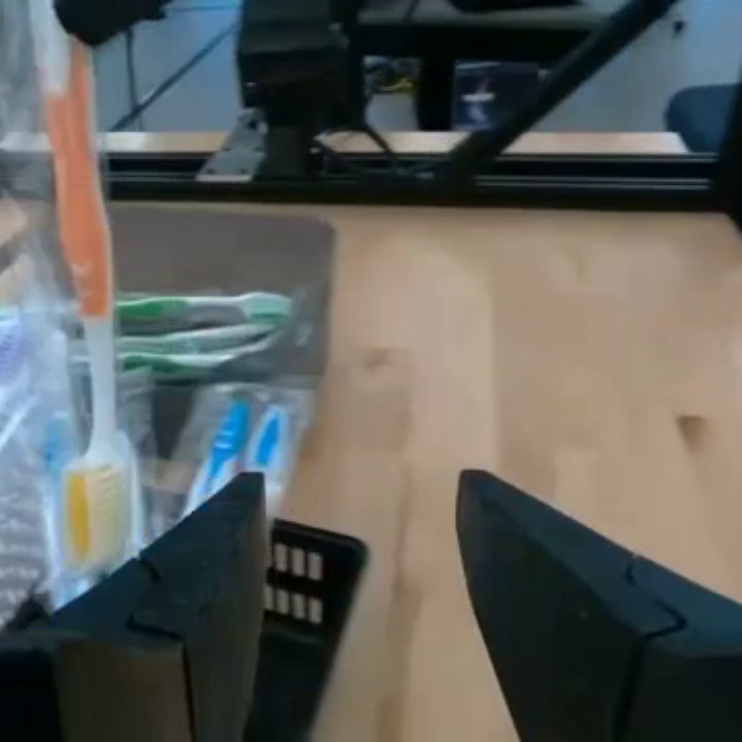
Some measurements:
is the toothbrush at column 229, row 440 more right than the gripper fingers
no
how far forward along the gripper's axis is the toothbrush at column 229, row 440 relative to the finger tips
145 mm
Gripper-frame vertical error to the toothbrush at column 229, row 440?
59 mm down
